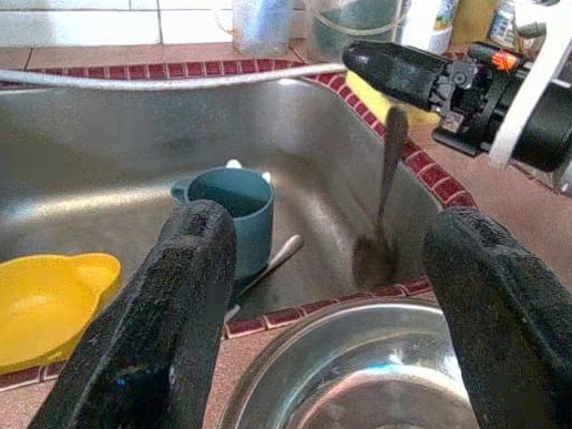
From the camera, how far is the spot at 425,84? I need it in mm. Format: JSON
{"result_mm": 248}
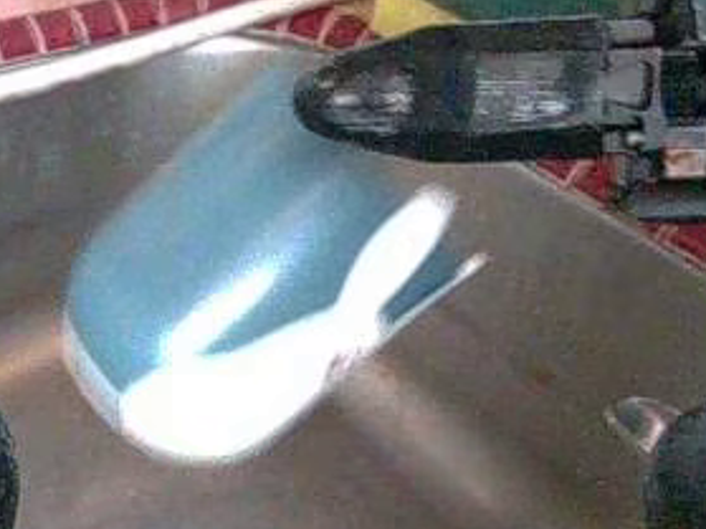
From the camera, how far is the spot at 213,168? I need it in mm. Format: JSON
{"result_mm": 255}
